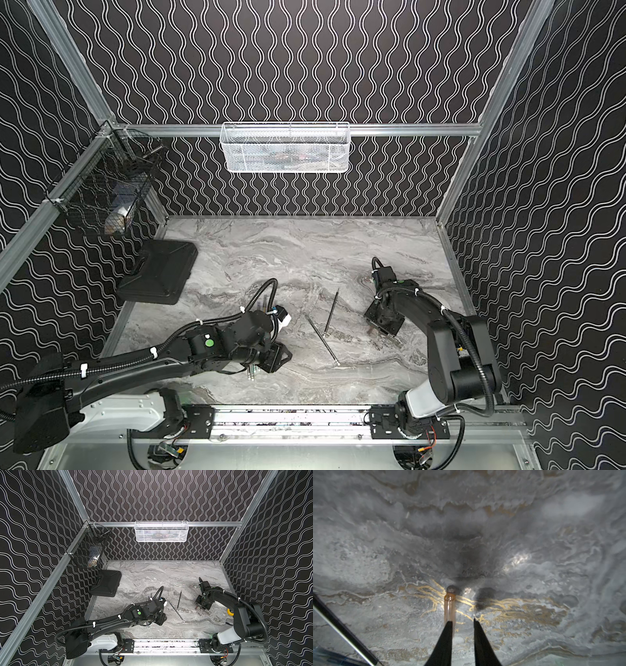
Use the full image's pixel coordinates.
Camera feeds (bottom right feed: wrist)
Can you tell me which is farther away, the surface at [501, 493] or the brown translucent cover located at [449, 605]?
The brown translucent cover located at [449, 605].
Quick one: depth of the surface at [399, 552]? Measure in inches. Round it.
3 in.
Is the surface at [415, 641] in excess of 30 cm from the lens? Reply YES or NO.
NO.
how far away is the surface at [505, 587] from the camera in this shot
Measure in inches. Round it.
4 in.
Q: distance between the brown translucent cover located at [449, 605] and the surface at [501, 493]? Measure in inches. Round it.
4 in.
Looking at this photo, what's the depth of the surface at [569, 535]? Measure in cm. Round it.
7 cm.
